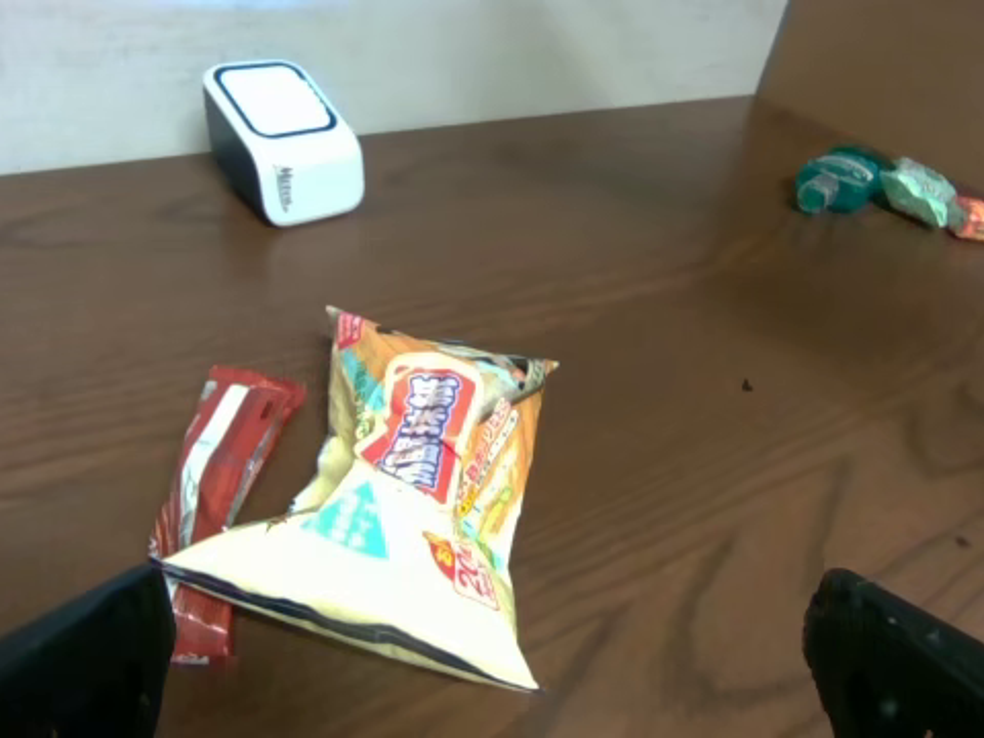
Width of the bottle at (837, 183) please. [millimeters] Answer: 85 mm
Report the depth value at the bottle at (837, 183). [millimeters] Answer: 695 mm
Where along the depth axis is the packet at (378, 566), counting from the camera? [millimeters] Answer: 231 mm
Distance, the packet at (378, 566) to the bottle at (837, 183)? [millimeters] Answer: 672 mm
